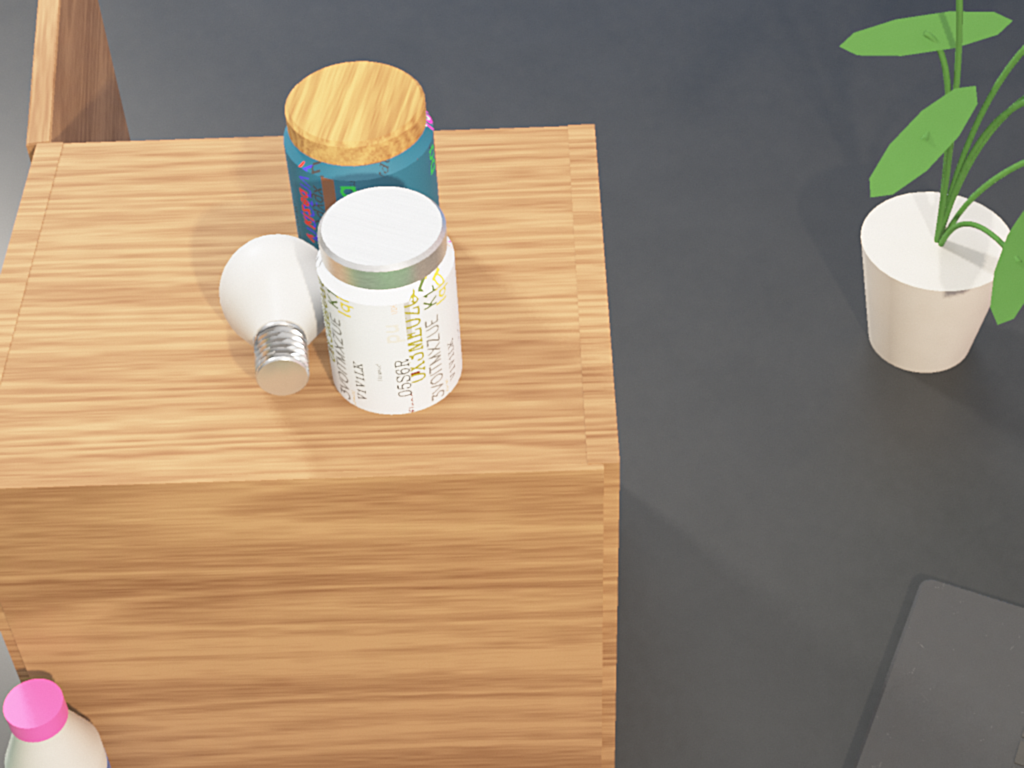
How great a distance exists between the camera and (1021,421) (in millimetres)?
1227

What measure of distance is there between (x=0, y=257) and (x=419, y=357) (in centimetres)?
66.7

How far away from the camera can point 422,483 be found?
0.83 meters

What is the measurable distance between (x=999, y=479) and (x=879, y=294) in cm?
14.9

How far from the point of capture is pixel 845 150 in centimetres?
144.0

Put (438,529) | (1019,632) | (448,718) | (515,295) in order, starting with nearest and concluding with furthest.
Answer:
(438,529), (515,295), (448,718), (1019,632)

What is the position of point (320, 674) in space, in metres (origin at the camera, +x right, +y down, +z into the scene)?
(-0.101, 0.153, 0.938)

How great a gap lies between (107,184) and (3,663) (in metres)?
0.33

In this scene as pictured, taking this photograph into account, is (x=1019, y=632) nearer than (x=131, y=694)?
No

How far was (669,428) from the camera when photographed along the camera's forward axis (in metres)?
1.23

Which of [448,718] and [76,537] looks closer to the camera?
[76,537]

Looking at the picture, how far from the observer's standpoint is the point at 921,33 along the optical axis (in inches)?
44.35

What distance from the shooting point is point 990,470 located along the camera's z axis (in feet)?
3.92

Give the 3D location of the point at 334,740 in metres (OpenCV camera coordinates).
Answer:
(-0.098, 0.197, 0.983)

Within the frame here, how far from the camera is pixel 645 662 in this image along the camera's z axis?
3.597 feet

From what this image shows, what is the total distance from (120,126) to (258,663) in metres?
0.55

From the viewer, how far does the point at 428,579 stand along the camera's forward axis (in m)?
0.88

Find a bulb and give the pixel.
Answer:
(275, 308)
